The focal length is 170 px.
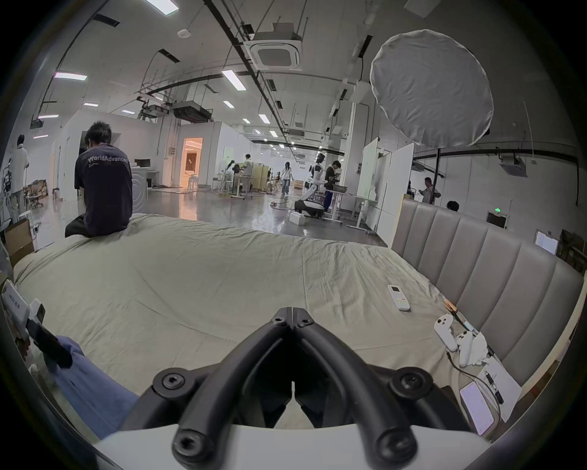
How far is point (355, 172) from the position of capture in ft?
17.45

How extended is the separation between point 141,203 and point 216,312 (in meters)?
2.82

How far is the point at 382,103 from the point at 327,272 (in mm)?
1185

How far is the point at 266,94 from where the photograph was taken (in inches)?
207.06

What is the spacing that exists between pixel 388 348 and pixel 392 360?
0.124 feet

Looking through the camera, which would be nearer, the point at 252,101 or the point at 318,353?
the point at 318,353

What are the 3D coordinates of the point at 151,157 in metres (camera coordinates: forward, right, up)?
(5.210, -6.015, 3.271)

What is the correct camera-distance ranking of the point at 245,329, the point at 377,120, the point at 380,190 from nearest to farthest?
the point at 245,329 < the point at 380,190 < the point at 377,120

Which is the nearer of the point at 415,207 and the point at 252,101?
the point at 415,207

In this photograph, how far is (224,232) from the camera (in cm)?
91.1

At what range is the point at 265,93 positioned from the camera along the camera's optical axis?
524.7 cm

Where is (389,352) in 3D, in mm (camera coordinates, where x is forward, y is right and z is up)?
(307, 225, -276)

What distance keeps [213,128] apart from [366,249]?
7654 mm

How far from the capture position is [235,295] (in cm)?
44.6

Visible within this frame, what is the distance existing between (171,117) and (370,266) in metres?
8.52

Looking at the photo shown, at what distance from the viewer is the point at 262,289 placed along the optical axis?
0.50 meters

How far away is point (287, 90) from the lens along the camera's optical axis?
540.8 cm

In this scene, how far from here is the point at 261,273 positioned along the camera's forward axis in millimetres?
586

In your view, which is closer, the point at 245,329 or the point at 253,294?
the point at 245,329

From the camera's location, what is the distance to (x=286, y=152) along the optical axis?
6.80m

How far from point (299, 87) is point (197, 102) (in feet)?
13.61

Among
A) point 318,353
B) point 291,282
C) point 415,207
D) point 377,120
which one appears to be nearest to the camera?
point 318,353

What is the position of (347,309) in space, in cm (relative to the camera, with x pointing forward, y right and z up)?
(46.1, 15.7, -21.4)
